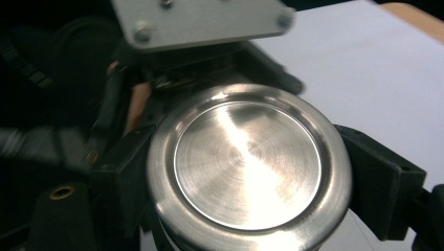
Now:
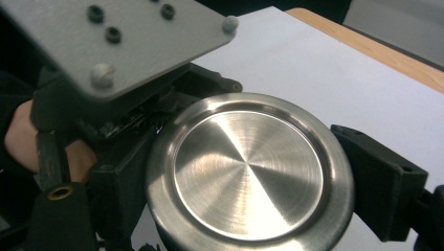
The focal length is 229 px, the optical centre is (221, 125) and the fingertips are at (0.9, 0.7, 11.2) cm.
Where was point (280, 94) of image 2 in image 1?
[348, 93]
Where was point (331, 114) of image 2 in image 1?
[404, 122]
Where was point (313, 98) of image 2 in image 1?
[388, 102]
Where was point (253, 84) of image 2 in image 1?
[321, 80]
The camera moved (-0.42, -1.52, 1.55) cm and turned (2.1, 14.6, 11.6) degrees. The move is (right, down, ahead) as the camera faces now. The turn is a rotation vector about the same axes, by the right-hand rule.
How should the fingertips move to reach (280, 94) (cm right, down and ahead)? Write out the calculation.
Match in image 1: (348, 93)
Lens distortion: small
Corrected for the turn = (348, 93) rotated by (-2.1, -14.6, -11.6) degrees = (273, 87)
Parallax in x = 273 - 280 = -7 px, too small to triangulate
Estimated depth ≈ 34.2 cm
Right of the camera = (x - centre x) * depth / focal length = (280 - 221) * 34.2 / 229 = 8.8 cm
Down from the camera = (y - centre y) * depth / focal length = (94 - 125) * 34.2 / 229 = -4.6 cm
Offset = (right, down, depth) - fingertips = (8.8, -4.6, 34.2) - (0.9, 0.7, 11.2) = (7.9, -5.3, 23.0) cm
Between the fingers? no
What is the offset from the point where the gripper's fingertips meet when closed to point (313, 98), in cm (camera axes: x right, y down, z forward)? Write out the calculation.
Match in image 1: (388, 102)
Lens distortion: small
Corrected for the turn = (388, 102) rotated by (-2.1, -14.6, -11.6) degrees = (305, 90)
Parallax in x = 305 - 313 = -8 px, too small to triangulate
Estimated depth ≈ 33.7 cm
Right of the camera = (x - centre x) * depth / focal length = (313 - 221) * 33.7 / 229 = 13.5 cm
Down from the camera = (y - centre y) * depth / focal length = (98 - 125) * 33.7 / 229 = -4.0 cm
Offset = (right, down, depth) - fingertips = (13.5, -4.0, 33.7) - (0.9, 0.7, 11.2) = (12.6, -4.7, 22.5) cm
Between the fingers? no
